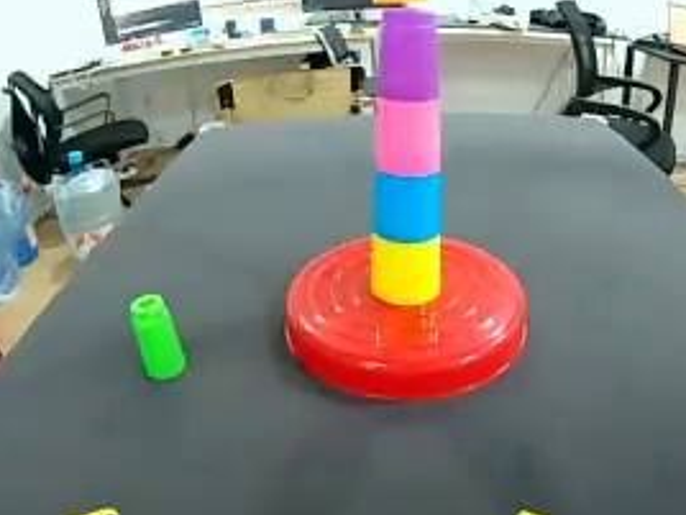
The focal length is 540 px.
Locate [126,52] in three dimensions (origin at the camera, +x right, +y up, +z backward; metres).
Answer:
(-1.109, 1.095, -2.517)

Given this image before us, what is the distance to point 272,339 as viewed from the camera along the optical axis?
394mm

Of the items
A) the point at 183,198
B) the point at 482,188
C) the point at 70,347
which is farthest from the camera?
the point at 183,198

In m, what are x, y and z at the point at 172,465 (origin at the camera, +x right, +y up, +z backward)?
(-0.100, -0.119, -0.287)

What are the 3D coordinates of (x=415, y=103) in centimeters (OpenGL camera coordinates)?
(4.1, 8.9, -30.0)

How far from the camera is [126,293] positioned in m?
0.476

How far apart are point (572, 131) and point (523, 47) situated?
7.101 feet

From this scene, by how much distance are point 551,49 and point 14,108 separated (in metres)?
2.769

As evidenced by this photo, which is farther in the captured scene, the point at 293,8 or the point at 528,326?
the point at 293,8

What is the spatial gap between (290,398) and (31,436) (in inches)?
7.28

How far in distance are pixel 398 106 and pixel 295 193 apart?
0.359 meters

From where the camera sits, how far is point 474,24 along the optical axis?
2.534 metres

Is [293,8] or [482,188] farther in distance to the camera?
[293,8]

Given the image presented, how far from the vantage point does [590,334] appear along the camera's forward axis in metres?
0.363

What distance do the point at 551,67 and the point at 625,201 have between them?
251.3cm

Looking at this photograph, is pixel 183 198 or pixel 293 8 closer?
pixel 183 198

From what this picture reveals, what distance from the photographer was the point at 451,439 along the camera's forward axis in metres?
0.289

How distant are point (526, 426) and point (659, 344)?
140 mm

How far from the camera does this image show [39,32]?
2437 mm

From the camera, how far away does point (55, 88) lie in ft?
8.028

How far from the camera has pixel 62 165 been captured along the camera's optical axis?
2.243 metres

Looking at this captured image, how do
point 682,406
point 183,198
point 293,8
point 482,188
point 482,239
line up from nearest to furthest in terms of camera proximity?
point 682,406 < point 482,239 < point 482,188 < point 183,198 < point 293,8

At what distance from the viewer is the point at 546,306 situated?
15.75 inches
